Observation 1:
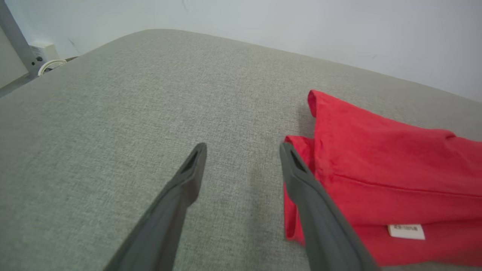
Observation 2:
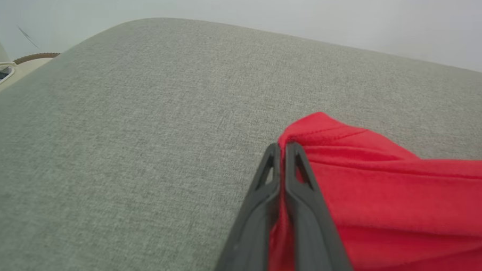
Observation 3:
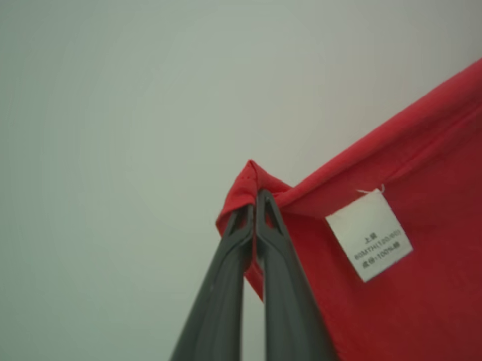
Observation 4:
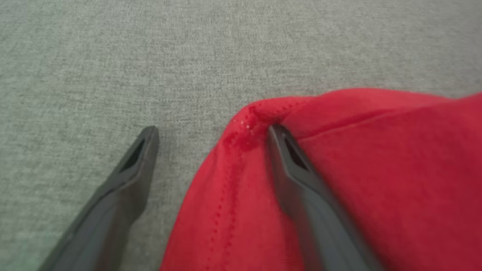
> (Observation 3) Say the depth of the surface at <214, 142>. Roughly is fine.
~28 centimetres.
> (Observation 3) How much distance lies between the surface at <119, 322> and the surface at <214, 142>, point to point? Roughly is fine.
~26 centimetres.
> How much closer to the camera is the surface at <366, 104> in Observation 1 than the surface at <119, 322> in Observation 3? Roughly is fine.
7 centimetres.
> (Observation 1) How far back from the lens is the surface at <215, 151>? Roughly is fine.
~16 centimetres.
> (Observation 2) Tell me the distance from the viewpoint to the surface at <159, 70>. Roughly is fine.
~25 centimetres.
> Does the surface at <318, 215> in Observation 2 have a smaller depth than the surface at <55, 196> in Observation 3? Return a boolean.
True
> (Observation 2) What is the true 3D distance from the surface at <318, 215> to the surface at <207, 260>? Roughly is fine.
~8 centimetres.
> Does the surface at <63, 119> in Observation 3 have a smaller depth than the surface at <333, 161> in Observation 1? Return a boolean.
False
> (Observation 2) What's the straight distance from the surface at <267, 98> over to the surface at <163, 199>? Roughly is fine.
~11 centimetres.
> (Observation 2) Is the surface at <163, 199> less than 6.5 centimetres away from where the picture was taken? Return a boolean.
False
